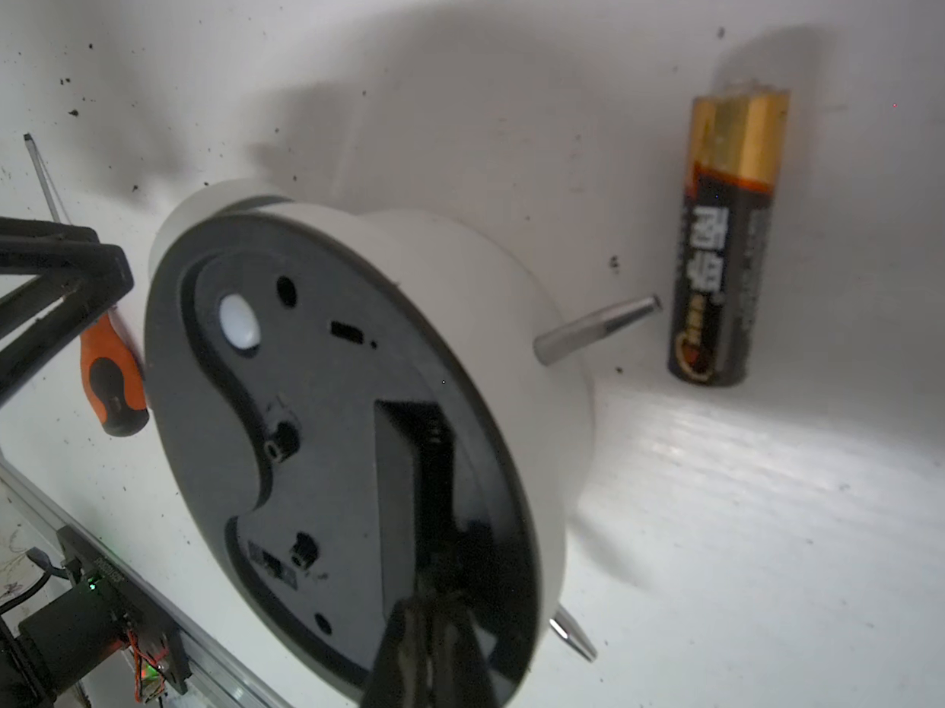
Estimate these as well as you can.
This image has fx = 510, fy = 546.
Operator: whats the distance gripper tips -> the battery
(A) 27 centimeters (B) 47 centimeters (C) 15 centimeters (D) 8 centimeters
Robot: (D)
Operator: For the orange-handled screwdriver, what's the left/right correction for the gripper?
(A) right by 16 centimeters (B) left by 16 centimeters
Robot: (B)
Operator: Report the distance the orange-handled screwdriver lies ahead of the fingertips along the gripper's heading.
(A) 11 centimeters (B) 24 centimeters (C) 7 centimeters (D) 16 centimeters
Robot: (D)
